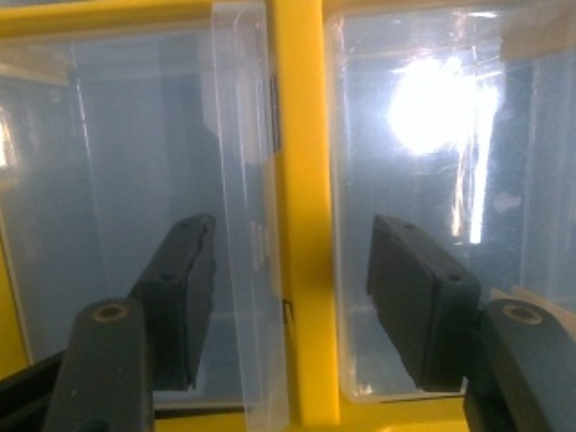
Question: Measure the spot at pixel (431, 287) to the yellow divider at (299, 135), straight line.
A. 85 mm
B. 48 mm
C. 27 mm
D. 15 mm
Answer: B

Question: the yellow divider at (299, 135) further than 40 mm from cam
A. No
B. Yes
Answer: B

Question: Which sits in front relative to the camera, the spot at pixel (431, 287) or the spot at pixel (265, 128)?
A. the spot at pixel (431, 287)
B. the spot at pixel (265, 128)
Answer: A

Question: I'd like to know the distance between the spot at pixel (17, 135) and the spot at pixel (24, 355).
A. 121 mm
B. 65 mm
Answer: B

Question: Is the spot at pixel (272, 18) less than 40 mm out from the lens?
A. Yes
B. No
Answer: B

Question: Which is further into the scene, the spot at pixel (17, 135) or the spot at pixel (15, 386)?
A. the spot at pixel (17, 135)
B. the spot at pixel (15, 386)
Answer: A

